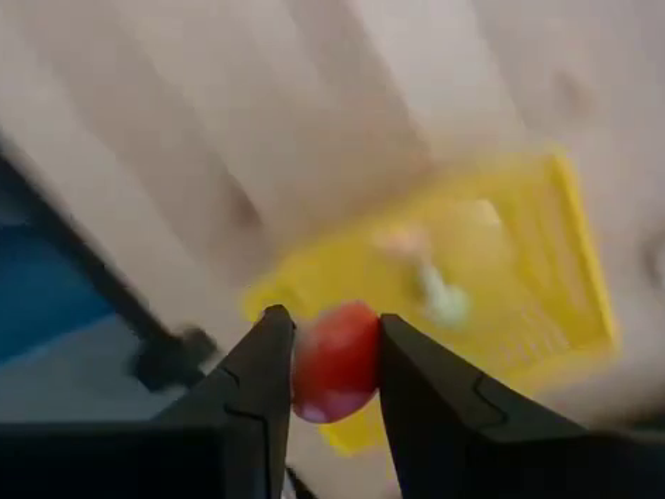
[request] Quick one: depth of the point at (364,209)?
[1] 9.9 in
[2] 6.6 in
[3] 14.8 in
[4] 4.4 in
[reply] 1
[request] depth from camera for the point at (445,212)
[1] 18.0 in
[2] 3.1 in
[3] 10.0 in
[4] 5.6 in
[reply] 3
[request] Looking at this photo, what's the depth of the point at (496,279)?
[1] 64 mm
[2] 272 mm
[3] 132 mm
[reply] 2
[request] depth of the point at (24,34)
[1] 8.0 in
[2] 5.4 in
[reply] 1
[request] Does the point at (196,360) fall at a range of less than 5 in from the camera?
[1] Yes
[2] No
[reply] 2
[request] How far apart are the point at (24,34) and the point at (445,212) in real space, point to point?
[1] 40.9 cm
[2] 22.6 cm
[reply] 2
